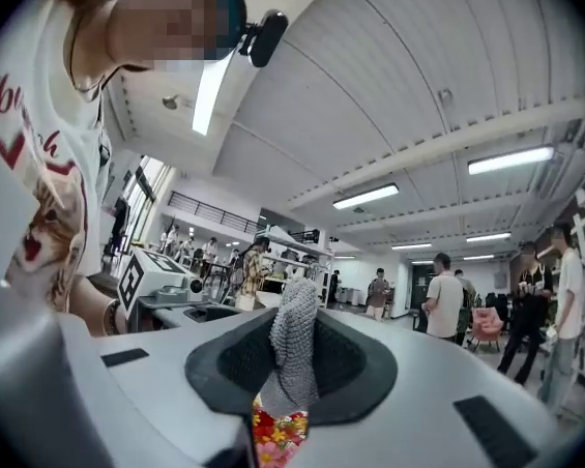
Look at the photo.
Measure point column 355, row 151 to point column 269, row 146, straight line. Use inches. 51.6 in
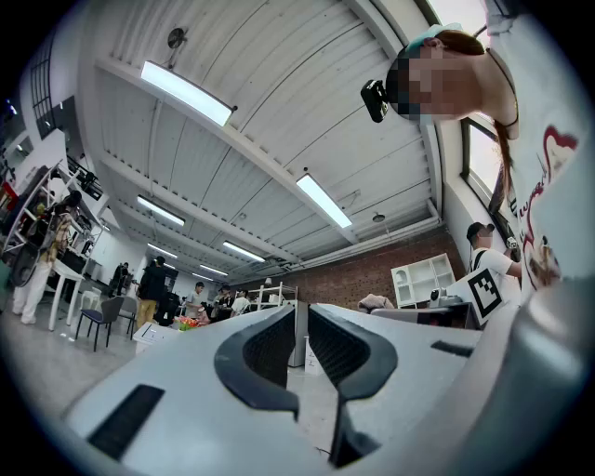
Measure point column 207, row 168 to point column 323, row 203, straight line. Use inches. 75.5 in
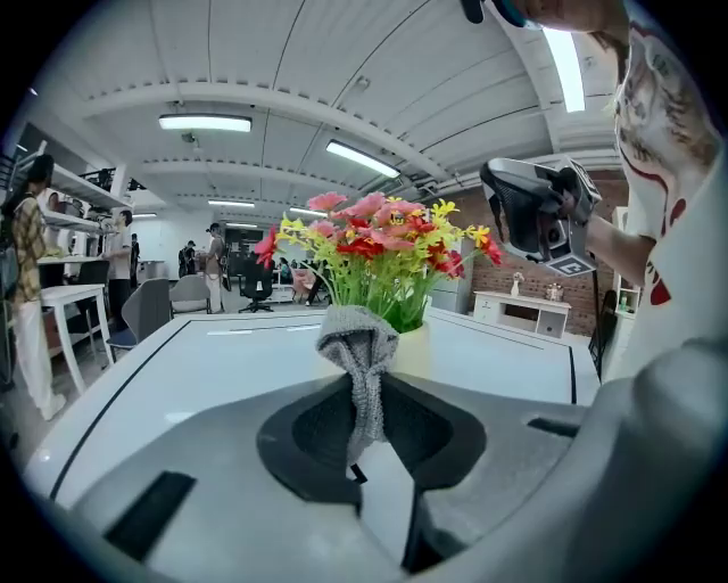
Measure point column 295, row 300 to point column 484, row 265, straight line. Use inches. 173.9 in
